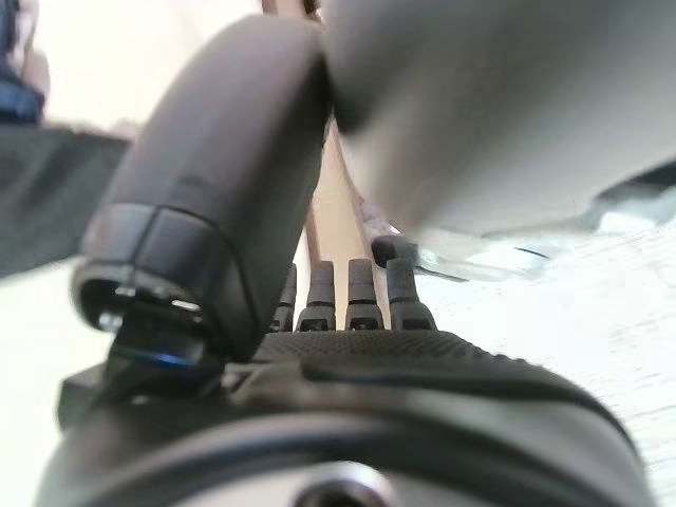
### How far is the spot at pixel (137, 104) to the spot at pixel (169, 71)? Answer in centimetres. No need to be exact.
6

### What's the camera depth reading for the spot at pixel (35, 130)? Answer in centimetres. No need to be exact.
28

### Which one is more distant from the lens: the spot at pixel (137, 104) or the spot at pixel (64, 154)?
spot at pixel (137, 104)

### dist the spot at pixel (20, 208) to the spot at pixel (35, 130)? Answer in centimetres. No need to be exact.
7

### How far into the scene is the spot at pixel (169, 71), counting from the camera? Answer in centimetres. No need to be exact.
36

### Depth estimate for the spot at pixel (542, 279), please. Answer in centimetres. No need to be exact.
54

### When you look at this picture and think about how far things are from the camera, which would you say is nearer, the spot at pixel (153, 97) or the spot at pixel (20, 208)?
spot at pixel (20, 208)

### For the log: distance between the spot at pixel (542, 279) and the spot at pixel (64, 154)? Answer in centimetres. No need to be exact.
67

